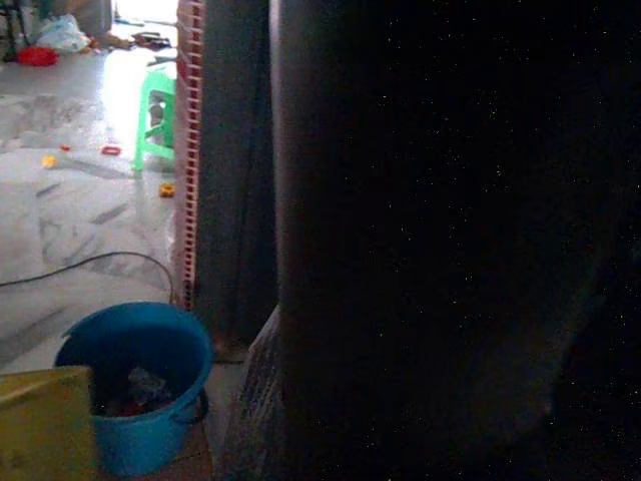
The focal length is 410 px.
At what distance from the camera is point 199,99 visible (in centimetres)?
72.7

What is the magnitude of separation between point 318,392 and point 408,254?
0.106ft

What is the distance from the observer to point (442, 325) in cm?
6.4

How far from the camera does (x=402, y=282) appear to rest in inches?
2.50

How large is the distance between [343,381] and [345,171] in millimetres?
37

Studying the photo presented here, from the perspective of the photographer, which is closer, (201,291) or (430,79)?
(430,79)

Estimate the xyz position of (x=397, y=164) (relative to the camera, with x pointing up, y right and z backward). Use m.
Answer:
(0.010, 0.011, -0.057)

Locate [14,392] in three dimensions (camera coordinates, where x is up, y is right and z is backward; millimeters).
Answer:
(-188, -367, -484)

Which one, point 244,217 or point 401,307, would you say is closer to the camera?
point 401,307

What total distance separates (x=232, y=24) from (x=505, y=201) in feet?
2.370

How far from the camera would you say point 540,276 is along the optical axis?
6.0 cm

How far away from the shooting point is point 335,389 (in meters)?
0.073

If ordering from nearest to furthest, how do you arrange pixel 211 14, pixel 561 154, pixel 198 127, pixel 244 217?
pixel 561 154
pixel 211 14
pixel 198 127
pixel 244 217

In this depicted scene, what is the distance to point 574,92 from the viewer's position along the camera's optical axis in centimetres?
5.0

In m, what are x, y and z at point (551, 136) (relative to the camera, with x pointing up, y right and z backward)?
(0.013, 0.030, -0.052)

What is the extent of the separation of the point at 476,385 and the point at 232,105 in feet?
2.469

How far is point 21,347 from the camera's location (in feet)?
3.180

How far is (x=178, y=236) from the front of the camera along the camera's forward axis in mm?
979

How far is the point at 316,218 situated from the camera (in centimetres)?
6.4

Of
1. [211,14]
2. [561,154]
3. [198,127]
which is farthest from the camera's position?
[198,127]

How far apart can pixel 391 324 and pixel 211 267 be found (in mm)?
921

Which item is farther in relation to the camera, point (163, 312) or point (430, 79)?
point (163, 312)

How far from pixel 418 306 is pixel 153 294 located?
122.5 centimetres
